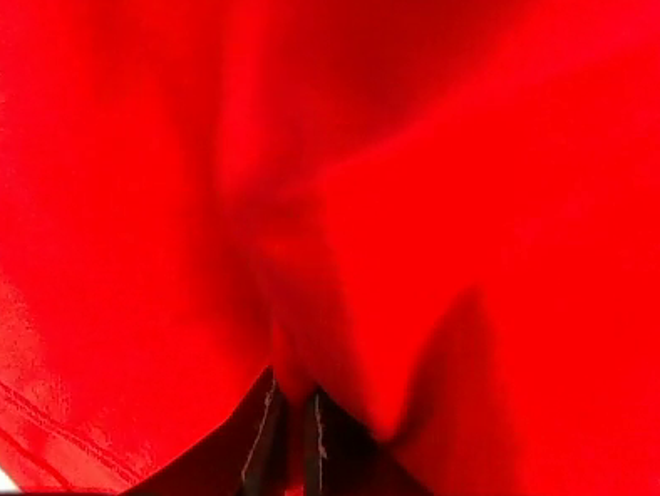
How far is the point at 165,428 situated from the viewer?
14.5 centimetres

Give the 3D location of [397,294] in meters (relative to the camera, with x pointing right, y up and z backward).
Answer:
(0.013, -0.009, -0.123)

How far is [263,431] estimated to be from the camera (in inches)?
3.94

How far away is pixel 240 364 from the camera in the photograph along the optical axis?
0.14m

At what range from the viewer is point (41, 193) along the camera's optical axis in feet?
0.43

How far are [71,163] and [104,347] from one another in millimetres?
40

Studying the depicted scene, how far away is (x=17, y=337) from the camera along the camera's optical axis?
0.462 feet

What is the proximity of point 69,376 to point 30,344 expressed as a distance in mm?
11

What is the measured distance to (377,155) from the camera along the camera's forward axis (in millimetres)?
113

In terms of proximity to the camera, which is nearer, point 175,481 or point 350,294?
point 175,481

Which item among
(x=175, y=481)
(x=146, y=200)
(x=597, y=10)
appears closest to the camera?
(x=175, y=481)

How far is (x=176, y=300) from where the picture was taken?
135 mm

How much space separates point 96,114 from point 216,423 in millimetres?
69

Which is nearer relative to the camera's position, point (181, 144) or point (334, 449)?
point (334, 449)

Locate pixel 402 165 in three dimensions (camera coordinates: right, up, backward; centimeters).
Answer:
(1.2, 1.4, -11.3)

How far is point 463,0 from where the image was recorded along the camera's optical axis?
0.336 feet

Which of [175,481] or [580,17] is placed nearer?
[175,481]

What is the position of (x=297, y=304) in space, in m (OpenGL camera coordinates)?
(-0.006, -0.011, -0.125)

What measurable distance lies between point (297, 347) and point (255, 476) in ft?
0.16

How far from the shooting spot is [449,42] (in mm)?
105

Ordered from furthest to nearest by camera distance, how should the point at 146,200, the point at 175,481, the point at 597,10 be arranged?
the point at 146,200
the point at 597,10
the point at 175,481

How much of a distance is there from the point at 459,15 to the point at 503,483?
92 millimetres

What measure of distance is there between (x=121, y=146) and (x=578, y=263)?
8.6cm
